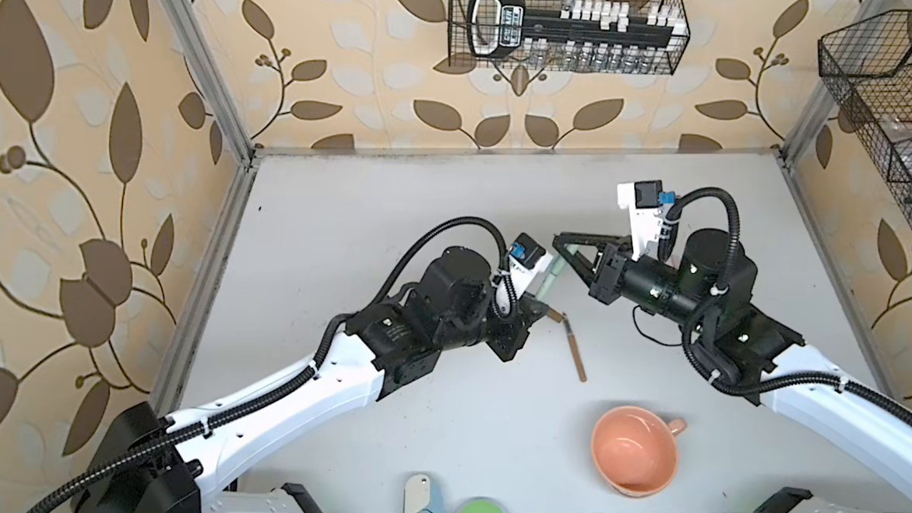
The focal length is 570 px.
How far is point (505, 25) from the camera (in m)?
0.851
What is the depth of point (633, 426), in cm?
81.3
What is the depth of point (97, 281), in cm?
81.1
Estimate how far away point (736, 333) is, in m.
0.600
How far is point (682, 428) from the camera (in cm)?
80.4
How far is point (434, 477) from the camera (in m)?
0.819
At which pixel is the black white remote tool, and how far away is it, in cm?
(498, 21), 84.4 cm
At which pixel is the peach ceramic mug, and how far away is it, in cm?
(638, 448), 83.2 cm
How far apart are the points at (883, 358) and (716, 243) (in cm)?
62.8
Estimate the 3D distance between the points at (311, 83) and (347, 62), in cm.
9.3
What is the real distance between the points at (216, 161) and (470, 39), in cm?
63.1
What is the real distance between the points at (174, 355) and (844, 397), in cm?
98.4
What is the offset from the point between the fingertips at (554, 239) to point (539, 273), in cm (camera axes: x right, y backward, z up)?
-2.5, 5.3, -3.8
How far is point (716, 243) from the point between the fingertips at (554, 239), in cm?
20.6
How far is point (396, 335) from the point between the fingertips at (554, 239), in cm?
25.4
